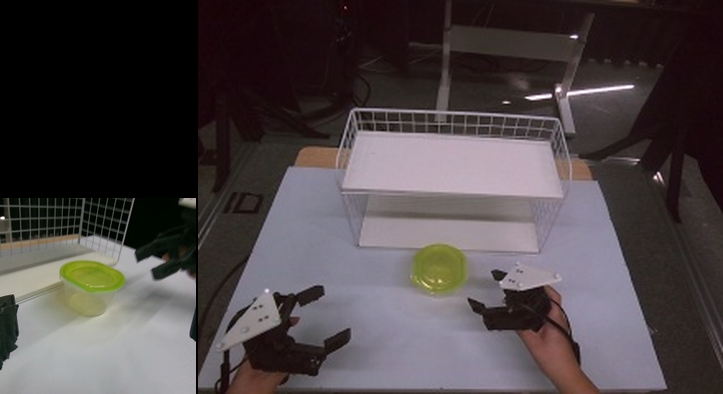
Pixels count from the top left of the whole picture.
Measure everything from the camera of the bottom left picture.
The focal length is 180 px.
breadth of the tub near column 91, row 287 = 3.5 inches.
